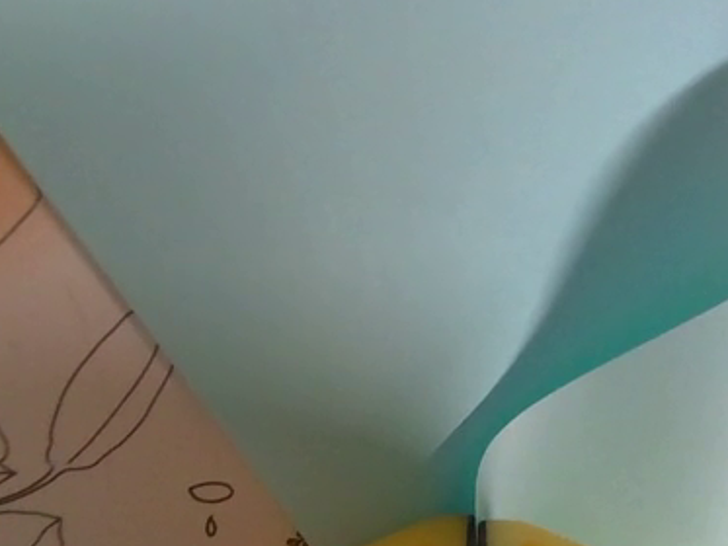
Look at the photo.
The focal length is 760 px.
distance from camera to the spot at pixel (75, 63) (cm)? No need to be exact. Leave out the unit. 8
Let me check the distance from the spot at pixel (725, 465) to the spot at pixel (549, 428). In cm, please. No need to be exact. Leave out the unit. 3
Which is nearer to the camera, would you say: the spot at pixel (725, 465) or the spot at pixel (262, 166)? spot at pixel (262, 166)
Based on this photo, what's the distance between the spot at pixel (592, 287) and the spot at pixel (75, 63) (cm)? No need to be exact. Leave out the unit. 6
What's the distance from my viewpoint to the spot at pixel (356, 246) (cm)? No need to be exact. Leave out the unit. 9
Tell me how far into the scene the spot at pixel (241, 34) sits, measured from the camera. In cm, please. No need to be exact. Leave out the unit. 8
